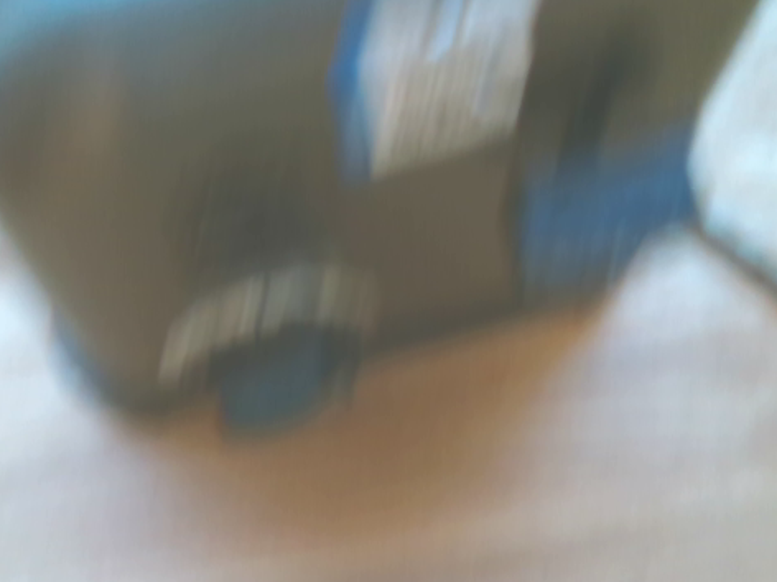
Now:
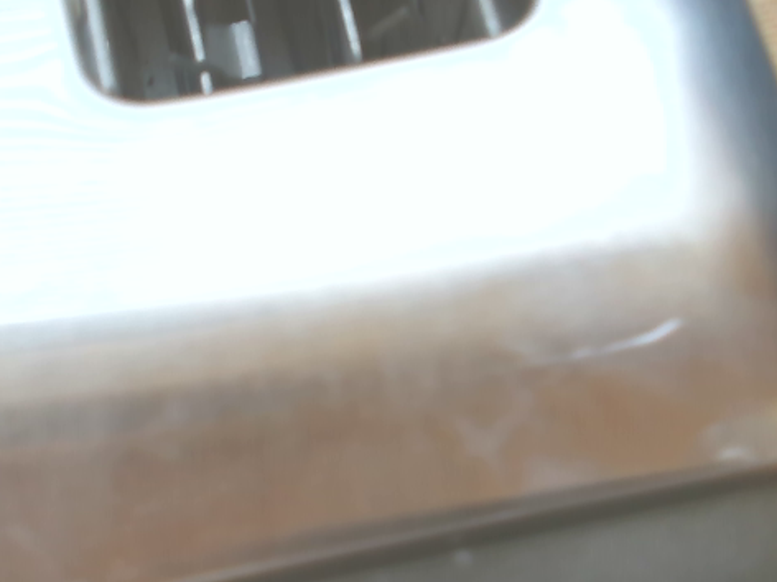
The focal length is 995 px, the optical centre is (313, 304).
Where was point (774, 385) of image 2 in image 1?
out of view
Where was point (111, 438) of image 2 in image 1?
out of view
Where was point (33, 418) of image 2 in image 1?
out of view
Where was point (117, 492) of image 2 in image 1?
out of view
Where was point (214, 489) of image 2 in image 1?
out of view
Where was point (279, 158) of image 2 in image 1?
out of view
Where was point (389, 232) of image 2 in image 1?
out of view
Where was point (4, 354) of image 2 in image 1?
out of view
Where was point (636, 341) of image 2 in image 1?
out of view
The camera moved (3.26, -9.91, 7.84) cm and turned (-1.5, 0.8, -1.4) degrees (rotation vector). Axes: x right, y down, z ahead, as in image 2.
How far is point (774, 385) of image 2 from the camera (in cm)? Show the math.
In image 1: out of view, so can't triangulate
Depth ~ 7.5 cm
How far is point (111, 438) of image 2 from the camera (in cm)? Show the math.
In image 1: out of view, so can't triangulate
Depth ~ 7.3 cm
